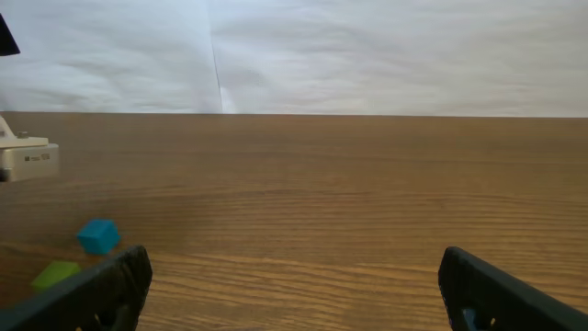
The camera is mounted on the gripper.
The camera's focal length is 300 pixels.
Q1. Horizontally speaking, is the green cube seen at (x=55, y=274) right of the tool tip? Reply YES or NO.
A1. NO

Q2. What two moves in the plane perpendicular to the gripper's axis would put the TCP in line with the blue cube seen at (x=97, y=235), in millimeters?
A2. 212 millimetres to the left, then 141 millimetres down

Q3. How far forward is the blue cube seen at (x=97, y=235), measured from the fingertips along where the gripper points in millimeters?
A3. About 170 millimetres

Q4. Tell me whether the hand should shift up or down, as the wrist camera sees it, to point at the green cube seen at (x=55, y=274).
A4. Down

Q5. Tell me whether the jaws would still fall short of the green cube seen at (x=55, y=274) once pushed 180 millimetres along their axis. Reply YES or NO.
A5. NO

